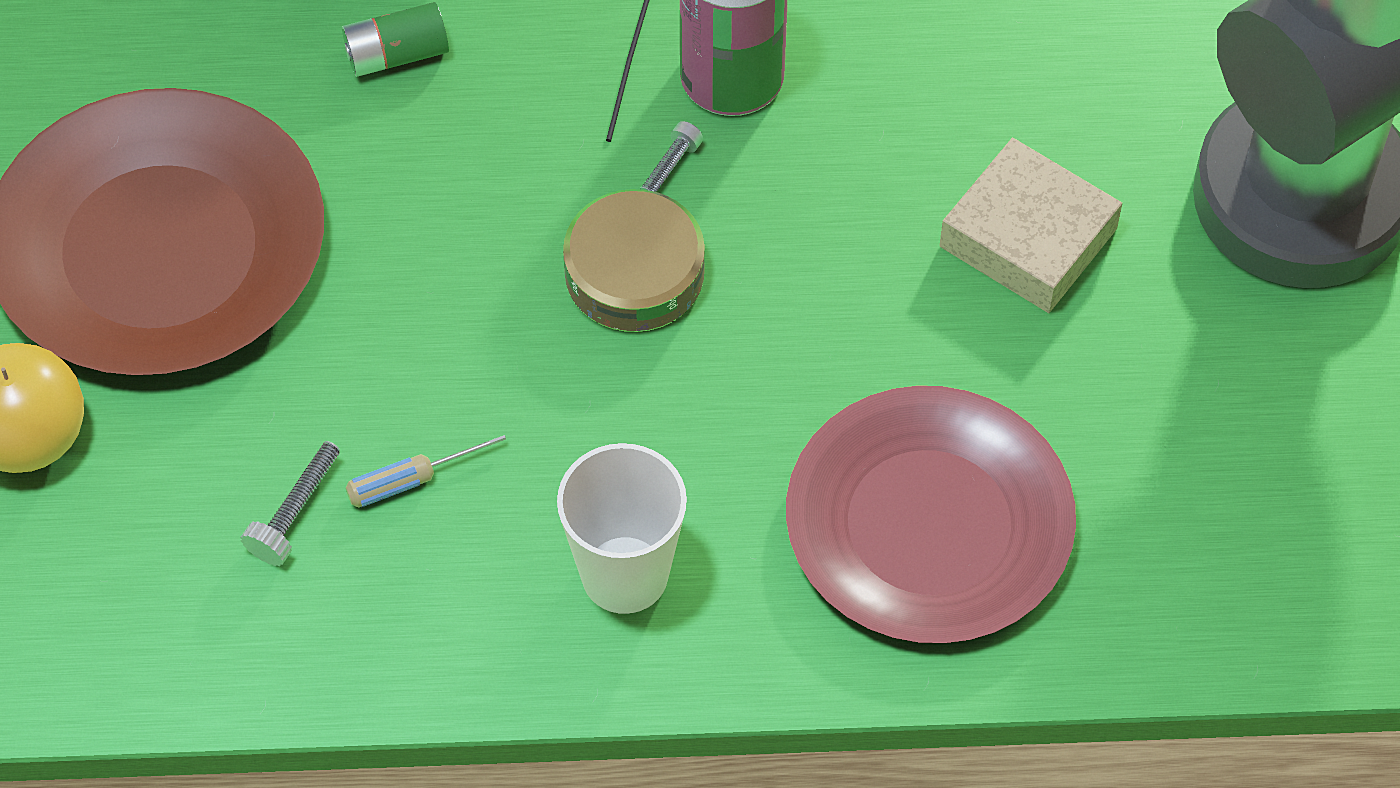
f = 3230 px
### For the log: distance between the battery at pixel (395,39) and the bolt at pixel (680,145)? [meters] Format: JSON
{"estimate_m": 0.19}

### Guess how far the spot at pixel (1263,234) is from the lens. [meters] Format: JSON
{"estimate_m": 1.95}

### How much is the distance from the plate at pixel (930,514) to the spot at pixel (296,87)? [meters] Format: JSON
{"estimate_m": 0.49}

### what is distance of the plate at pixel (930,514) to the camera
[meters] Format: JSON
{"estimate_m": 1.89}

### In three-dimensional space, how far apart are the spot at pixel (1263,234) and the box at pixel (1030,224)? [meters] Format: JSON
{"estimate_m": 0.14}

### how far between the spot at pixel (102,392) and the spot at pixel (1059,257)
[meters] Format: JSON
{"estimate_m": 0.58}

